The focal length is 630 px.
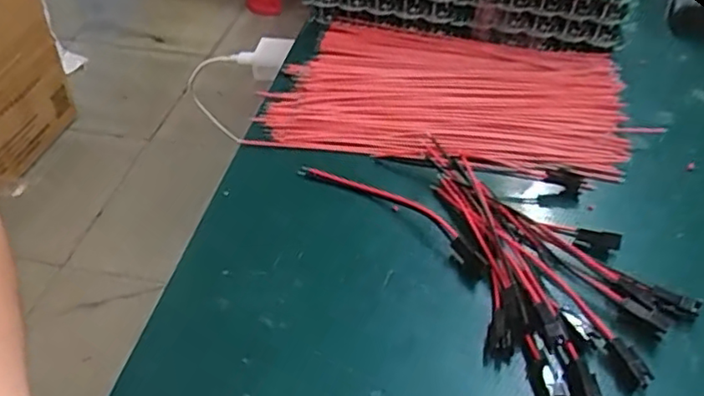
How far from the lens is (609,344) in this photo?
23.5cm

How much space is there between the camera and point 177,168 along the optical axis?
54.01 inches

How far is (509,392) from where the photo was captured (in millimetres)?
227

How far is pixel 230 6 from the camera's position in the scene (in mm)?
1861

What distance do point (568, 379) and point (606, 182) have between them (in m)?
0.126

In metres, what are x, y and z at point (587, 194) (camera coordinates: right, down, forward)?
(0.114, -0.002, 0.307)

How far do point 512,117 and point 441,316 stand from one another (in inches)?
5.67

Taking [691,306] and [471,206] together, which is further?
[471,206]

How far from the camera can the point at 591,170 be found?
0.318m

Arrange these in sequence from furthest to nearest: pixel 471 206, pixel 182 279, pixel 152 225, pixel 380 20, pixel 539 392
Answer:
pixel 152 225
pixel 380 20
pixel 471 206
pixel 182 279
pixel 539 392

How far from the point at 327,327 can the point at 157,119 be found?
1.336 meters

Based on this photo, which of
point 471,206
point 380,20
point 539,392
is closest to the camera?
point 539,392

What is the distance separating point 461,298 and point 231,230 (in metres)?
0.102

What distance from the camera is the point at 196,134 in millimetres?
1412

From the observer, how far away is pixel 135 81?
1568mm

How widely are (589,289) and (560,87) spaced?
14.7cm

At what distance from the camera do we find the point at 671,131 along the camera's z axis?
353mm

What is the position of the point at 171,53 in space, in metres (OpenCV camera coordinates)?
(-0.474, -0.380, 1.662)

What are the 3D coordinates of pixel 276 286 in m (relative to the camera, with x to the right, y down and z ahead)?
(-0.030, 0.035, 0.253)

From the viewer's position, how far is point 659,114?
0.361 m

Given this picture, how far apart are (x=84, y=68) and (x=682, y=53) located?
4.931ft

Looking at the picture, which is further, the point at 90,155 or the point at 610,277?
the point at 90,155

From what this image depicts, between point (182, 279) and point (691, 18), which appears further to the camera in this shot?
point (691, 18)
